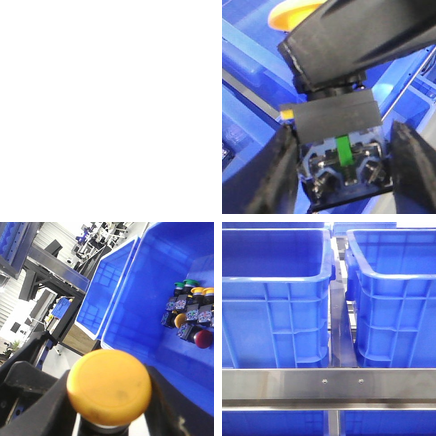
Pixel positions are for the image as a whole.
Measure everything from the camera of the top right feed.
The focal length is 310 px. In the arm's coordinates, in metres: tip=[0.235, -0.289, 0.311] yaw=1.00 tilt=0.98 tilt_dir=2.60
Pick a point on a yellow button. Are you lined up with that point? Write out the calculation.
Yellow button: pixel (287, 115)
Going straight down, the gripper lands at: (341, 164)
Gap right in the image: about -0.021 m
Gap up in the image: about 0.015 m
Image right, in the arm's axes = (cos(yaw), sin(yaw)) = (cos(1.00), sin(1.00)) = (0.540, 0.841)
Image up, in the arm's axes = (-sin(yaw), cos(yaw)) = (-0.841, 0.540)
Move = gap right * image right + gap up * image up = -0.021 * (0.540, 0.841) + 0.015 * (-0.841, 0.540) = (-0.024, -0.010) m
Goal = tip + move = (0.235, -0.289) + (-0.024, -0.010) = (0.211, -0.299) m
Length of the move = sqrt((-0.024)^2 + (-0.010)^2) = 0.026 m
Lined up (within 0.02 m)? 0.026 >= 0.02, so no
